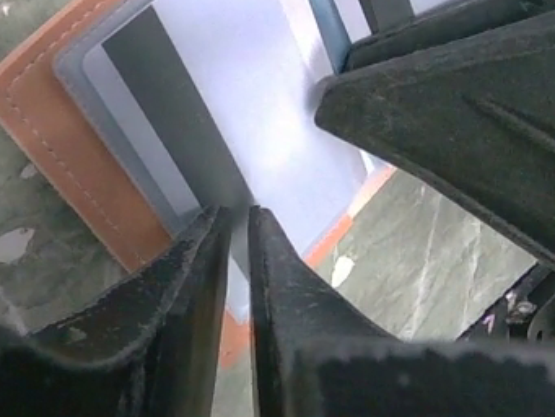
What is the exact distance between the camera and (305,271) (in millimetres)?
103

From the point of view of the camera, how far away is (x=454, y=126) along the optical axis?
138 millimetres

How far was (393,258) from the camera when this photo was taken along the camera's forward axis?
222 millimetres

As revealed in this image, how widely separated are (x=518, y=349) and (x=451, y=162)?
11.3cm

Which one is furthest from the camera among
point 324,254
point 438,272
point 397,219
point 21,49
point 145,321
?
point 438,272

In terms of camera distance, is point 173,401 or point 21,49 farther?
point 21,49

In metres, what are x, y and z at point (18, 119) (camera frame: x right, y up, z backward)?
(-0.049, 0.017, -0.118)

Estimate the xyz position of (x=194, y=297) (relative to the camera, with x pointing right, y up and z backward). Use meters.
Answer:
(-0.014, -0.015, -0.107)

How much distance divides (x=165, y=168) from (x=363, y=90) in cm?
4.7

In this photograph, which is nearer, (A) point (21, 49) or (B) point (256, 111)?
(A) point (21, 49)

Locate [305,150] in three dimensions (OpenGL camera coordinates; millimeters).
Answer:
(7, 15, -161)

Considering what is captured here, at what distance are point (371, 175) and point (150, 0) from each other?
89 millimetres

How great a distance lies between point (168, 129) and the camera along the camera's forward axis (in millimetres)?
133

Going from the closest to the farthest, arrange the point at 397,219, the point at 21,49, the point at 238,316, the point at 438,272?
the point at 21,49, the point at 238,316, the point at 397,219, the point at 438,272

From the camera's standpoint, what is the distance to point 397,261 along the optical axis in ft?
0.737

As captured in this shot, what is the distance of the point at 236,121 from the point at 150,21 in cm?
3.2

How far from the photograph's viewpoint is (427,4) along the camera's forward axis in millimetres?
165

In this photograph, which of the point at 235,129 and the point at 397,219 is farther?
the point at 397,219

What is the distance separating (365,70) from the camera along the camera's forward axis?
0.143 m

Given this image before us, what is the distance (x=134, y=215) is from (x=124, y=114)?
0.024 metres

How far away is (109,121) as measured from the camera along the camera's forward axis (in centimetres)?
12.5

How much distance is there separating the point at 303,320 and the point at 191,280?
24 millimetres

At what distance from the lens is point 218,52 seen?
0.133m
